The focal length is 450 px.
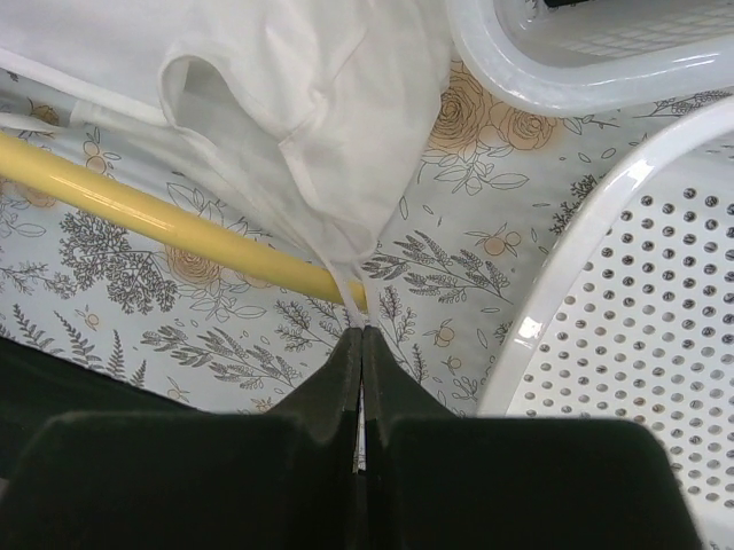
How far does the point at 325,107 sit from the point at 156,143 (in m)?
0.108

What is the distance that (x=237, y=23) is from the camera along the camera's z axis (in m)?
0.212

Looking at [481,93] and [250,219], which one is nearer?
[481,93]

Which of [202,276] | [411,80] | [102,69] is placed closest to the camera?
[411,80]

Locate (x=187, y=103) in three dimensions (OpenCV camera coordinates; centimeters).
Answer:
(-9.6, -9.5, 24.0)

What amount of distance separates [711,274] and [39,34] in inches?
14.96

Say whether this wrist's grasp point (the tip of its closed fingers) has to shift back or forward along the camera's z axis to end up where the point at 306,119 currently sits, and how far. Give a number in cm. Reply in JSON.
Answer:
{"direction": "forward", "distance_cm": 6.8}

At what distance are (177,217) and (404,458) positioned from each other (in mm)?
114

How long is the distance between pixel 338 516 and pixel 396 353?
0.219 meters

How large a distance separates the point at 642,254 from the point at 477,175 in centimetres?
10.0

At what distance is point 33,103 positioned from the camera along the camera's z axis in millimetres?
262

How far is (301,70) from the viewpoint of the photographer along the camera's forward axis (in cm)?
21.3

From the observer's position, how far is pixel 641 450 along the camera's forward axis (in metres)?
0.033

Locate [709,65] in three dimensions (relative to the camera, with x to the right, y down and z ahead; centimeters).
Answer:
(10.0, -6.2, 13.0)

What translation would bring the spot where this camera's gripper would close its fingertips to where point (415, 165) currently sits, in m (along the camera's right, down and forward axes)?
(0.027, -0.079, 0.086)

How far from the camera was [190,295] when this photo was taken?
0.286 meters

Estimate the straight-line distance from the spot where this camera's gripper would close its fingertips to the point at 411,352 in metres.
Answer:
0.136

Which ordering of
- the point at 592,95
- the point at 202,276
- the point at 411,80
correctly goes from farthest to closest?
the point at 202,276 → the point at 411,80 → the point at 592,95

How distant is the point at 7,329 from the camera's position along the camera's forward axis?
30.9cm

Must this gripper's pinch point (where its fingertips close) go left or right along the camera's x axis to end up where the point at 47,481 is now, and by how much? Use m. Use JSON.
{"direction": "left", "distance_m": 0.021}

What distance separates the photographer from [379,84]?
216 millimetres

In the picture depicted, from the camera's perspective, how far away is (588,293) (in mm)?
252

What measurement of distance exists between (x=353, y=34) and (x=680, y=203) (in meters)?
0.187

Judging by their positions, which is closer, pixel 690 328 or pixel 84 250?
pixel 690 328

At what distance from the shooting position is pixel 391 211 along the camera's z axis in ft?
0.819

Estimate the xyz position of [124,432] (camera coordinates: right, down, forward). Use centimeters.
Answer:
(-1.8, 1.2, 3.4)

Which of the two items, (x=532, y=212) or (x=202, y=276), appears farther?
(x=202, y=276)
